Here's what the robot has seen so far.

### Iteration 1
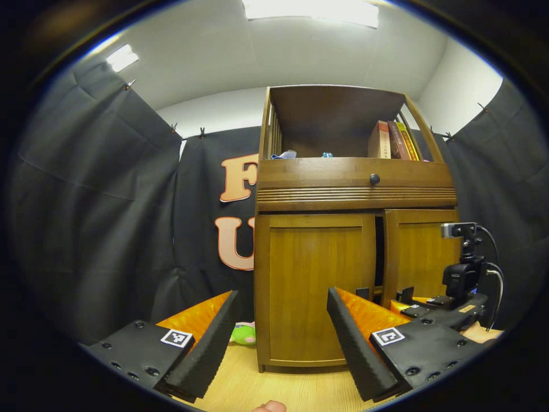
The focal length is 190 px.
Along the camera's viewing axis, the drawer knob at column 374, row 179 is 15.2 inches out.
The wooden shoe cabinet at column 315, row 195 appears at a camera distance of 16.1 inches.
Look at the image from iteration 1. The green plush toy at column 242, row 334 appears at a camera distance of 20.5 inches.

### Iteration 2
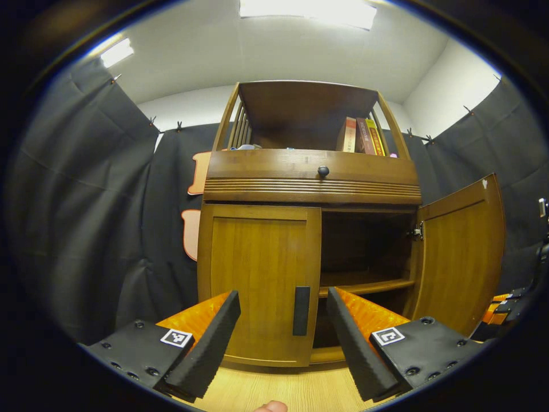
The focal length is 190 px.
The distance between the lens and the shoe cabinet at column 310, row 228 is 15.2 inches.
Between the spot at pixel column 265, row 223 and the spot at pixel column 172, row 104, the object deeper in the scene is the spot at pixel column 172, row 104.

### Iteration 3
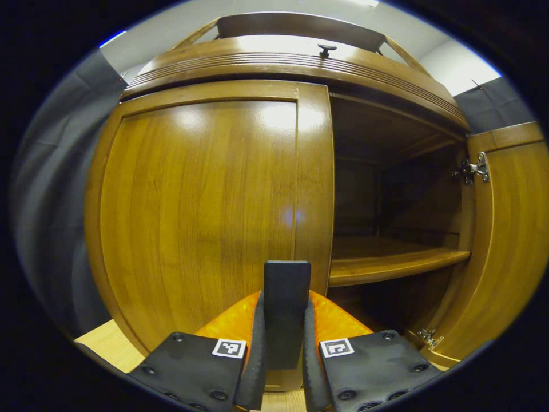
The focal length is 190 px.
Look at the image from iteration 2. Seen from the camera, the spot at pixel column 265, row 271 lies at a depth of 14.6 inches.
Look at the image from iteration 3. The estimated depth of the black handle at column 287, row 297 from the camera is 4.1 inches.
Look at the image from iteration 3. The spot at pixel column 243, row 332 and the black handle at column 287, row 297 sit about 1.5 inches from each other.
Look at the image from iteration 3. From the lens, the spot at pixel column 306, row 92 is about 5.9 inches away.
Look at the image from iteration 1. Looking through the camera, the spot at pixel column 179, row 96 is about 78.7 inches away.
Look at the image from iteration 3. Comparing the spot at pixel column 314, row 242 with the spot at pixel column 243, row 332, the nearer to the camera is the spot at pixel column 243, row 332.
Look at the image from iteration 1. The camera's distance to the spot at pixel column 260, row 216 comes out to 16.4 inches.
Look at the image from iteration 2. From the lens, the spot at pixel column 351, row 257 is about 26.5 inches away.
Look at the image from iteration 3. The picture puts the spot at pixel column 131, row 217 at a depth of 5.5 inches.
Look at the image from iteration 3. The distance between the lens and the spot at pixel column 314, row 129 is 5.9 inches.
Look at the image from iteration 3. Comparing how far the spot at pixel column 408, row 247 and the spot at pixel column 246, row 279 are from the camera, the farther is the spot at pixel column 408, row 247.
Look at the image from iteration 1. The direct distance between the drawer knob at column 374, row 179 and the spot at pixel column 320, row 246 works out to 8.7 inches.
